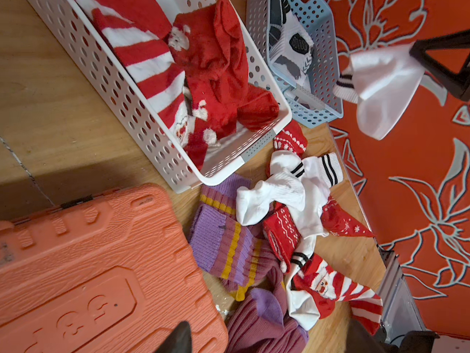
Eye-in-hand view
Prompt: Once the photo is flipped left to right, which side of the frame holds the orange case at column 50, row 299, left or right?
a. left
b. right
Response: b

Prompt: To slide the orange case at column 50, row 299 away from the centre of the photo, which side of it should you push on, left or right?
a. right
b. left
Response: a

